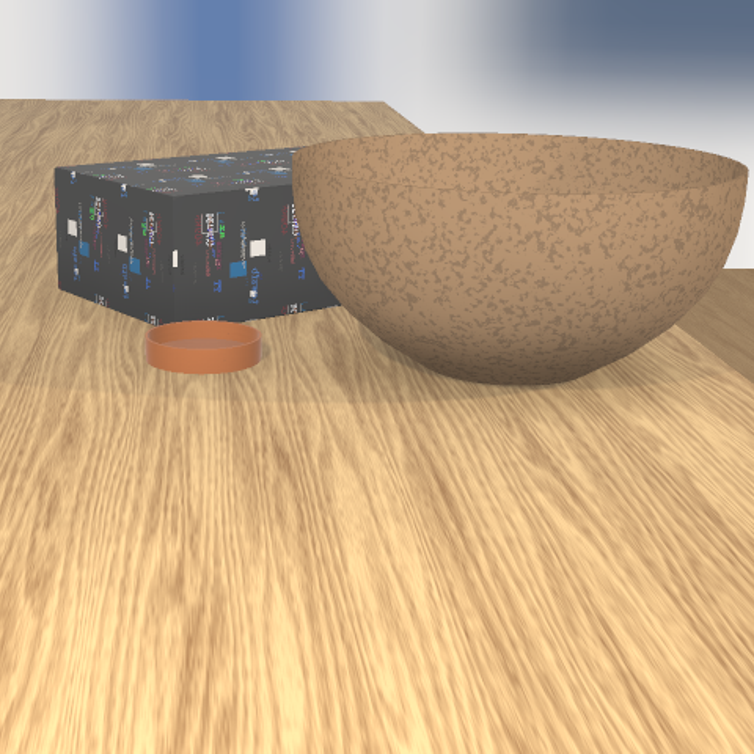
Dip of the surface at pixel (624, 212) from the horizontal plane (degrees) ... 89
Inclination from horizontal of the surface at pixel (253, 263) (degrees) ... 90
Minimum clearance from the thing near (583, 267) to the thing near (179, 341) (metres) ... 0.04
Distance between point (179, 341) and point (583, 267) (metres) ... 0.23
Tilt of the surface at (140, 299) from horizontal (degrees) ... 90
